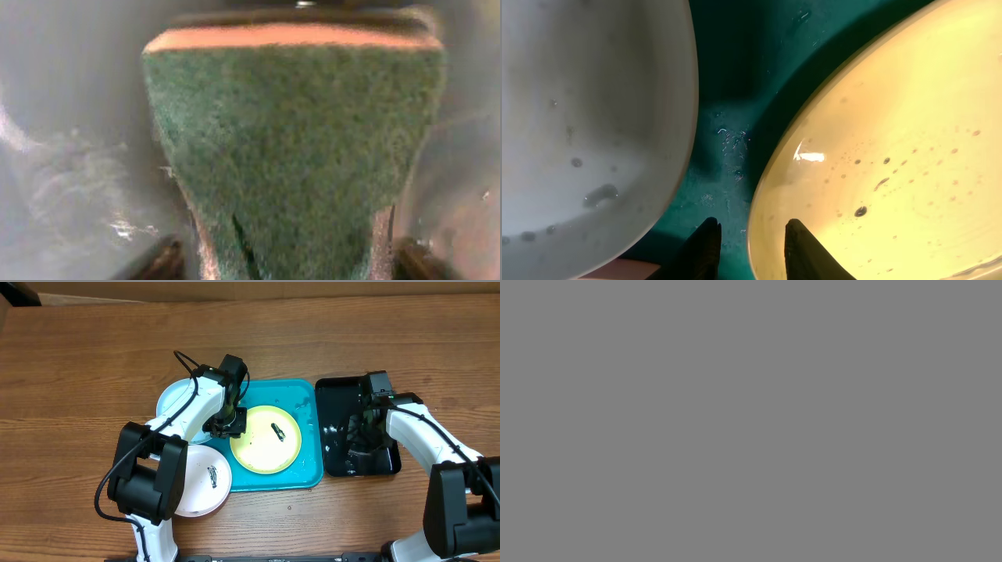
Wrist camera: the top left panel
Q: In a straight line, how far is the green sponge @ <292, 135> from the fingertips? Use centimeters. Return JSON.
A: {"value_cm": 3.7}
